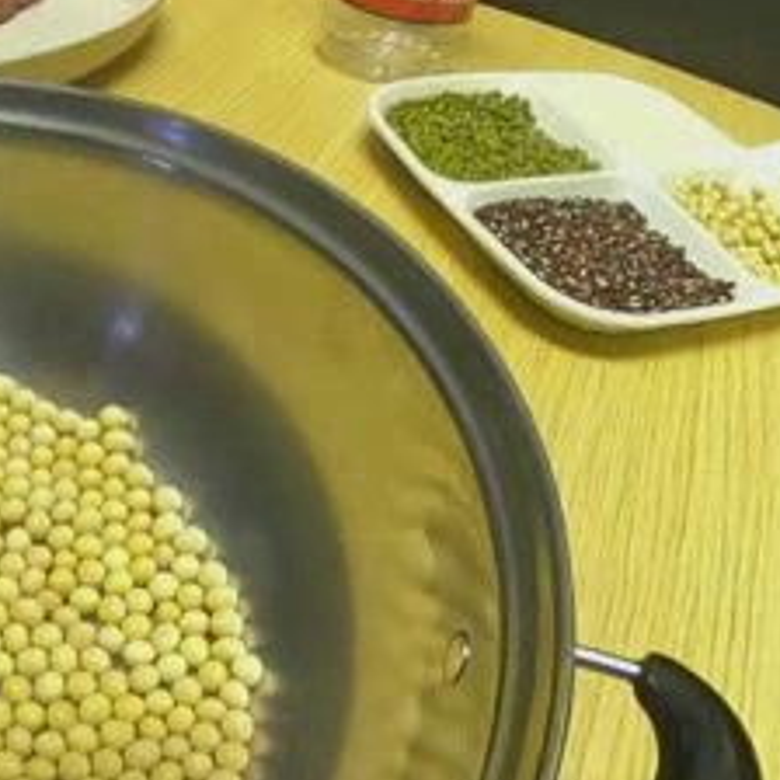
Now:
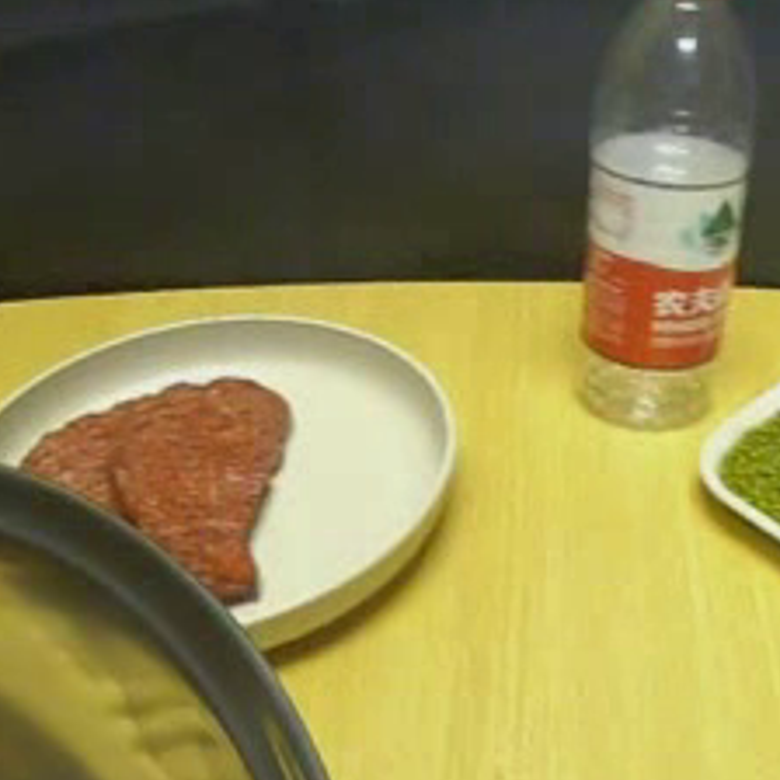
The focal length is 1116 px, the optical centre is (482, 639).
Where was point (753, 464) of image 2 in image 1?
[433, 115]
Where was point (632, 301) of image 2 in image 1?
out of view
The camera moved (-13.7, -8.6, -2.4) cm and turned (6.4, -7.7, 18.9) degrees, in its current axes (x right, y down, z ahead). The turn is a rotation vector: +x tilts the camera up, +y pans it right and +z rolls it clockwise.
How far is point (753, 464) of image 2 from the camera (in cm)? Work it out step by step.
Same point in image 1: (433, 115)
Lens distortion: too large to triangulate
Depth by eye ≈ 42.6 cm
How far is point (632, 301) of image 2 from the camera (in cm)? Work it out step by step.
Same point in image 1: out of view, so can't triangulate
Depth by eye ≈ 41.8 cm
